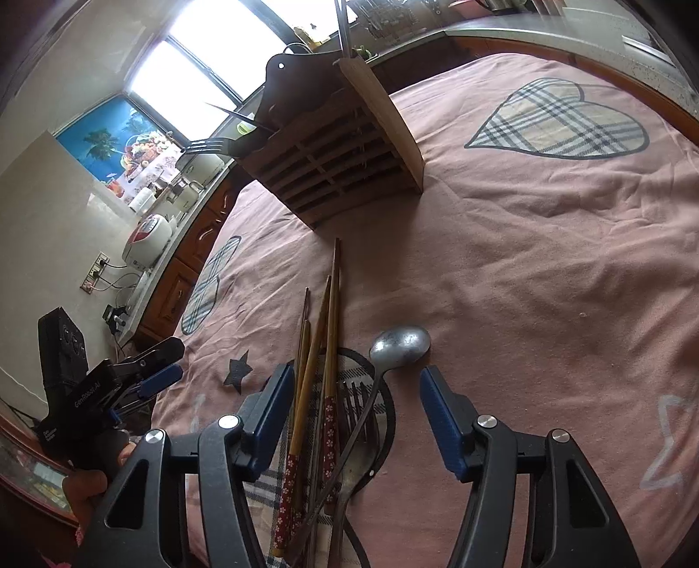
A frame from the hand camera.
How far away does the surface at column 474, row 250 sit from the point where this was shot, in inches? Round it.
6 in
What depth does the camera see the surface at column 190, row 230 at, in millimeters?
1115 mm
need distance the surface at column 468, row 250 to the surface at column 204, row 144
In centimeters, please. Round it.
26 cm
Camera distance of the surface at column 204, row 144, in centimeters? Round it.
20 cm
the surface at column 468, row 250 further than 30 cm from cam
nope
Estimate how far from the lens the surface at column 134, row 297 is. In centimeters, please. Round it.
98 cm
